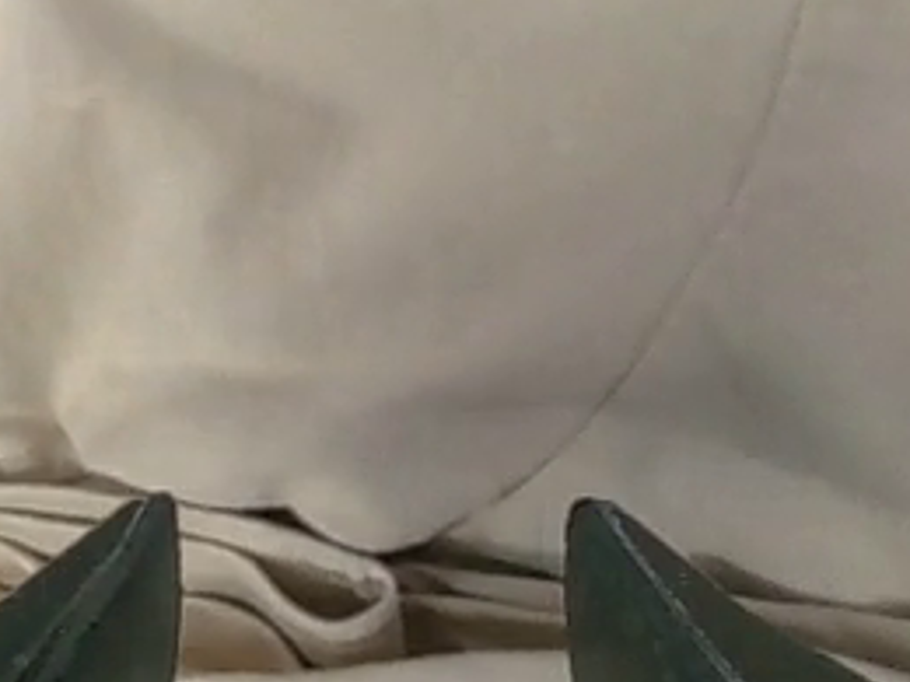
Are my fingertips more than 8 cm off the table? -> nope
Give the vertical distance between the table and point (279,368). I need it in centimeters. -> It's 0.0 cm up.
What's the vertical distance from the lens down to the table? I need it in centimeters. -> The camera is at 16.3 cm.
